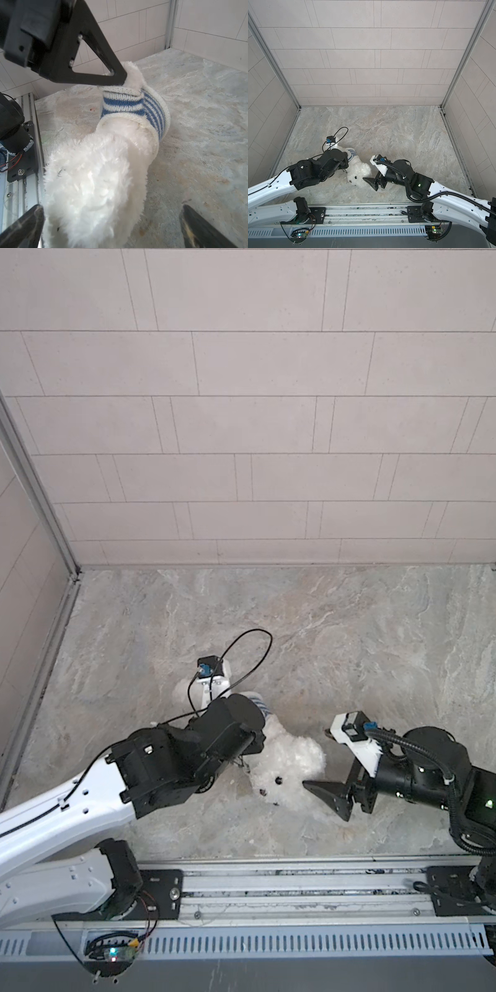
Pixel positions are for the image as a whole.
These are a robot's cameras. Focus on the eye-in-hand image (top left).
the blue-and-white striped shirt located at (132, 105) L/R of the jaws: right
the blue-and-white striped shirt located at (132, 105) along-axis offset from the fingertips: 9.7 centimetres
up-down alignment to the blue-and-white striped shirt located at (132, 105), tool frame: up 4.2 centimetres
